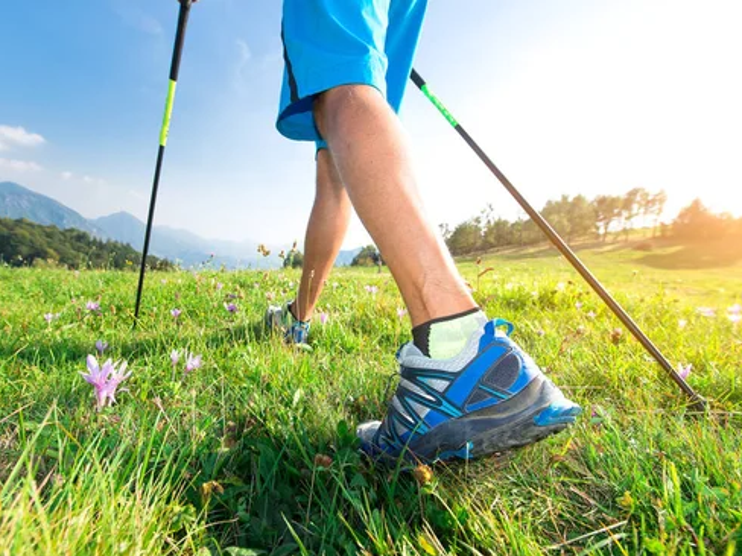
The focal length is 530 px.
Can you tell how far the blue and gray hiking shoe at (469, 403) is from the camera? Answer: 677 mm
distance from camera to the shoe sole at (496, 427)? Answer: 652 mm
